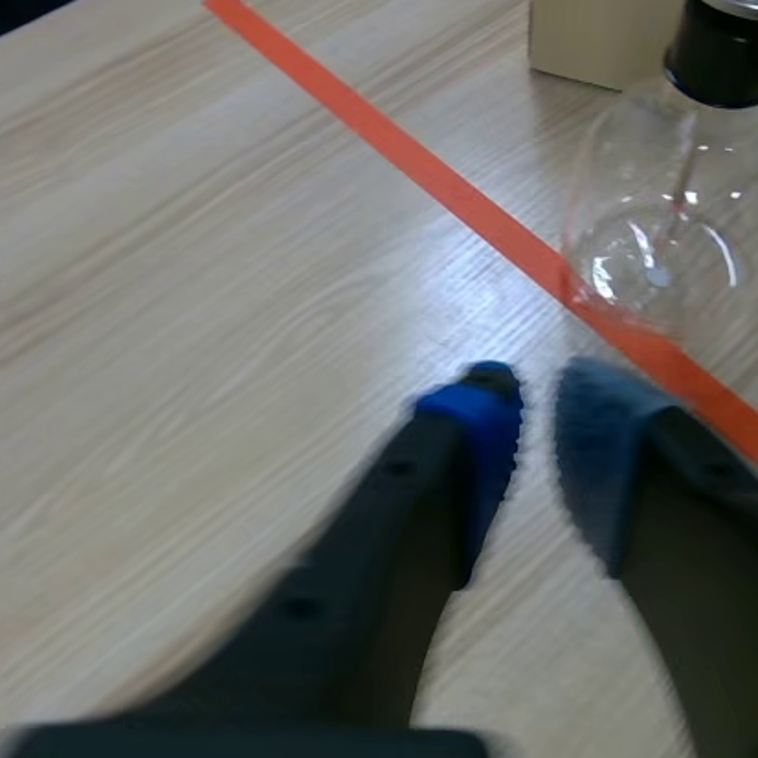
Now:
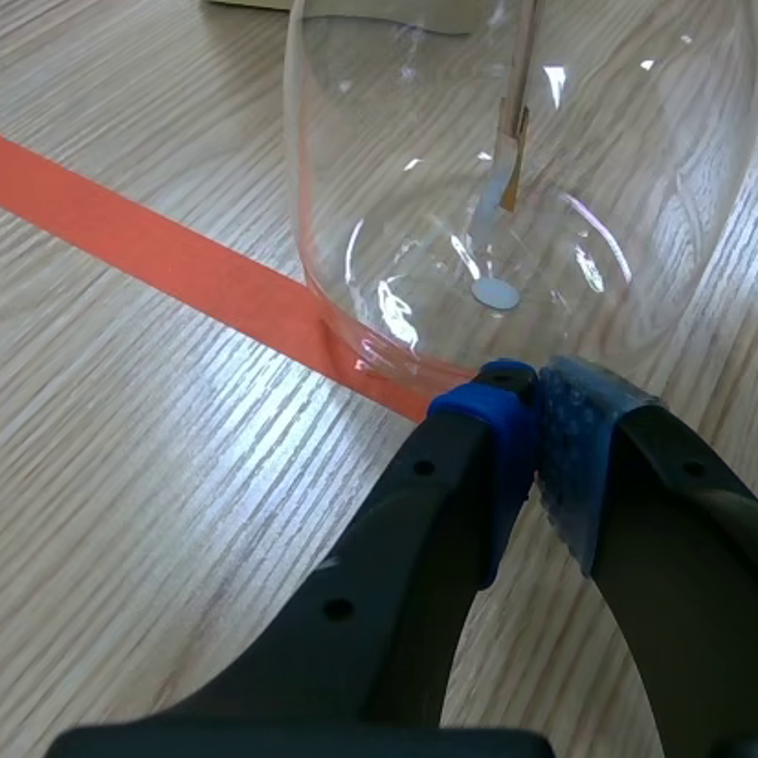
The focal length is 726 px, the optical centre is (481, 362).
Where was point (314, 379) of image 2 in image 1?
[553, 301]
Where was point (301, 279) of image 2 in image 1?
[557, 250]
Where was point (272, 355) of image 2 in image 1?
[535, 285]
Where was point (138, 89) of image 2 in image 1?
[488, 121]
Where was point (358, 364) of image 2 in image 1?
[576, 299]
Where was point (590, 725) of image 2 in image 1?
hidden
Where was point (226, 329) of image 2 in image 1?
[515, 267]
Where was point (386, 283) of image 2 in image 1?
[600, 260]
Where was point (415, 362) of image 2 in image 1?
[606, 304]
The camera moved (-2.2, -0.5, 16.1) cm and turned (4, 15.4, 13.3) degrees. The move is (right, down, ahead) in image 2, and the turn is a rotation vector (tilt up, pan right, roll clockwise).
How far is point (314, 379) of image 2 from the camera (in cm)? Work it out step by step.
In image 1: (553, 301)
Lens distortion: small
With the camera's turn undone = (553, 301) rotated by (-4, -15.4, -13.3) degrees = (348, 359)
Shift in x = 348 - 314 = 34 px
Pixels from centre = 348 - 481 = -133 px
Depth = (focal length * move right - pixels from centre * move ahead) / shift = (726 * (-2.2) - (-133) * 16.1) / 34 = (-1597.2 - (-2141.3)) / 34 = 544.1 / 34 = 16.0 cm
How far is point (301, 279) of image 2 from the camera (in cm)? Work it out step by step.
In image 1: (557, 250)
Lens distortion: small
With the camera's turn undone = (557, 250) rotated by (-4, -15.4, -13.3) degrees = (340, 308)
Shift in x = 340 - 301 = 39 px
Pixels from centre = 340 - 481 = -141 px
Depth = (focal length * move right - pixels from centre * move ahead) / shift = (726 * (-2.2) - (-141) * 16.1) / 39 = (-1597.2 - (-2270.1)) / 39 = 672.9 / 39 = 17.3 cm
